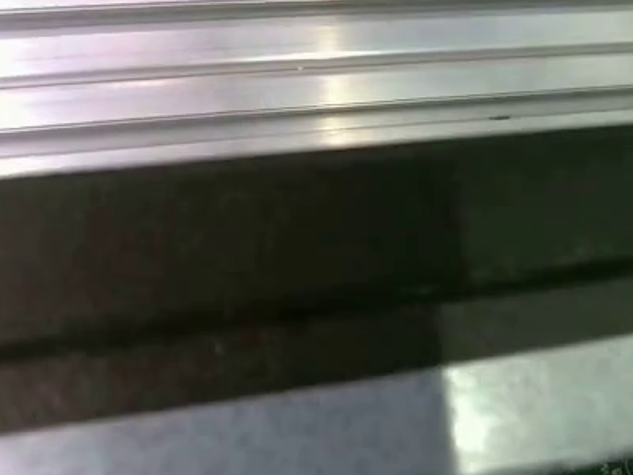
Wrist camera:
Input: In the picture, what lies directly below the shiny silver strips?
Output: A wide dark band
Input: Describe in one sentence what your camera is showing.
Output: A blurry close-up shows shiny silver strips running across the top, a wide dark band across the middle, and a grey surface with a bright patch at the bottom.
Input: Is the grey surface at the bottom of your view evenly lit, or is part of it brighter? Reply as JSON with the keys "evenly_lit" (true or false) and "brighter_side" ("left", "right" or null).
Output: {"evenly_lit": false, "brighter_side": "right"}
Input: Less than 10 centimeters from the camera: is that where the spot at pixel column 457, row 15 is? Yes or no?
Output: no
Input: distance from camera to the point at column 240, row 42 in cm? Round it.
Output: The depth is 21 centimeters.
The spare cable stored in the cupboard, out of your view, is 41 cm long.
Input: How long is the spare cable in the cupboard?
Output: 41 cm
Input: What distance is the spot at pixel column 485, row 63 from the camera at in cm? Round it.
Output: Looks like 24 centimeters.
